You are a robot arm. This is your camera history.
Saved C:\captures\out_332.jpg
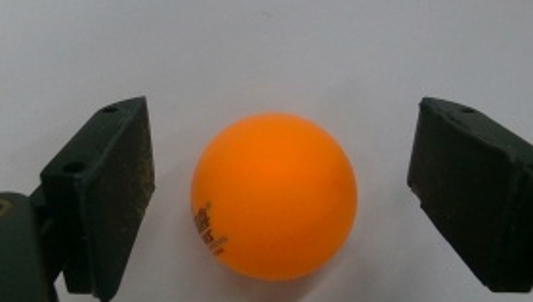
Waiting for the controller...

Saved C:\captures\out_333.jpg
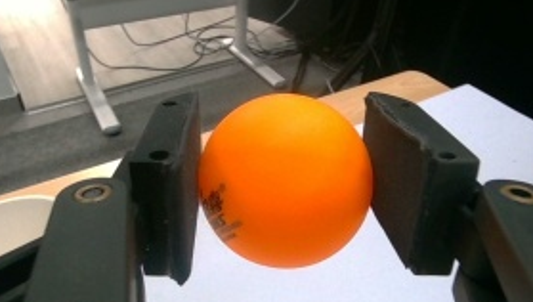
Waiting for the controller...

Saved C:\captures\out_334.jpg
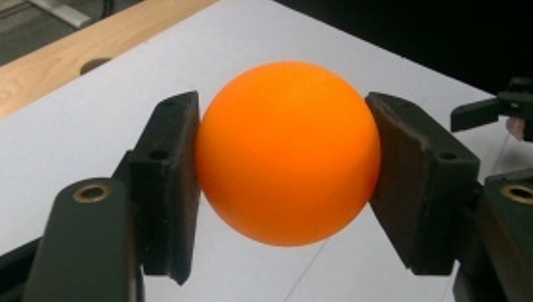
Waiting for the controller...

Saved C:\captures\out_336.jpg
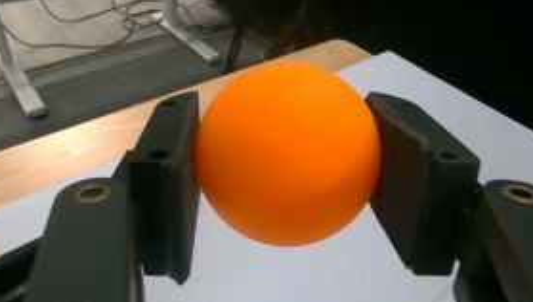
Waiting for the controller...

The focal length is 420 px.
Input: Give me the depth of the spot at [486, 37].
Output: approx. 125.7cm
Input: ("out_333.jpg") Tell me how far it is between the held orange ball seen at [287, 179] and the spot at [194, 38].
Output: approx. 236.2cm
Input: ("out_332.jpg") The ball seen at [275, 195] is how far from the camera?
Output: approx. 8.4cm
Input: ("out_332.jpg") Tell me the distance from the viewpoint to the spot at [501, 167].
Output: approx. 7.3cm
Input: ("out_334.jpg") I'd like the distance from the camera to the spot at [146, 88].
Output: approx. 42.5cm
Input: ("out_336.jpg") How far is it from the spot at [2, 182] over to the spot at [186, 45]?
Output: approx. 168.0cm
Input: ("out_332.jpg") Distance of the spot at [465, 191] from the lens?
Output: approx. 8.4cm
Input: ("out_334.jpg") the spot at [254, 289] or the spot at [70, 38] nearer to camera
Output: the spot at [254, 289]
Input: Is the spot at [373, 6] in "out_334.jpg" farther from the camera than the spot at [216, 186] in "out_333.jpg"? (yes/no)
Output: yes
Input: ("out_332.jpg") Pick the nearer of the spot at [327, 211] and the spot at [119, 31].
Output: the spot at [327, 211]
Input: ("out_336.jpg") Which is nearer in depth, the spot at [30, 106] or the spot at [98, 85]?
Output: the spot at [30, 106]
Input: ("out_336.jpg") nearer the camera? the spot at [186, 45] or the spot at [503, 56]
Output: the spot at [503, 56]
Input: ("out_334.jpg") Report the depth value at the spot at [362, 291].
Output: approx. 30.0cm
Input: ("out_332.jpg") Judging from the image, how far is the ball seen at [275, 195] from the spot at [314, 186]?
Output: approx. 0.9cm
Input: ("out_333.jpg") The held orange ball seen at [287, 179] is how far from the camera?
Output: approx. 9.3cm
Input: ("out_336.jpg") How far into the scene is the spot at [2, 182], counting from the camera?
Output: approx. 41.5cm
